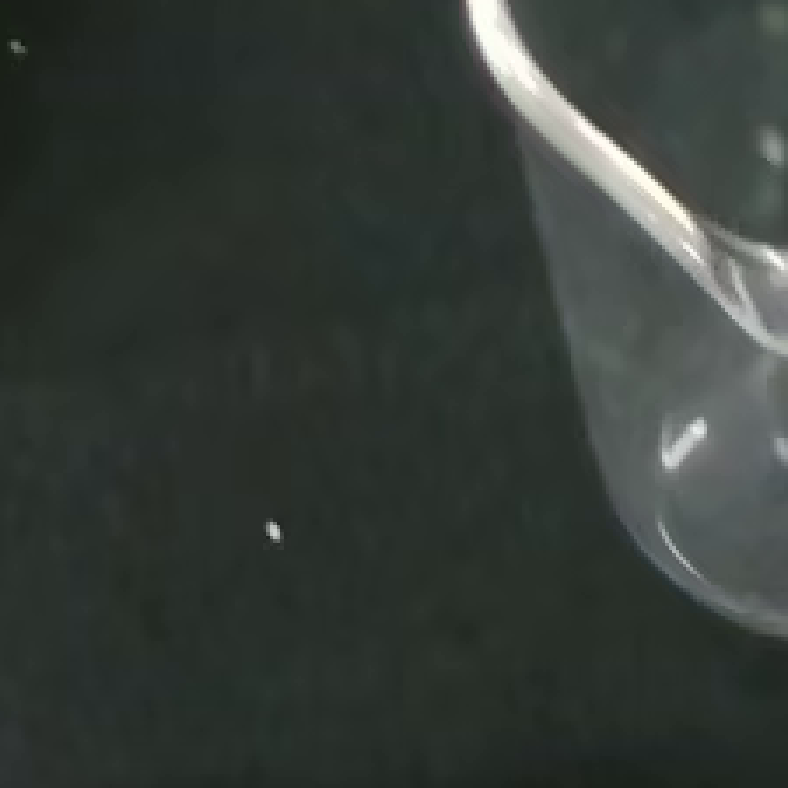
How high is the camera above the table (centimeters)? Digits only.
20.0
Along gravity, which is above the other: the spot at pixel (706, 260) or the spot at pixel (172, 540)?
spot at pixel (706, 260)
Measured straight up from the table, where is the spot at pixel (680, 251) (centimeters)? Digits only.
7.3
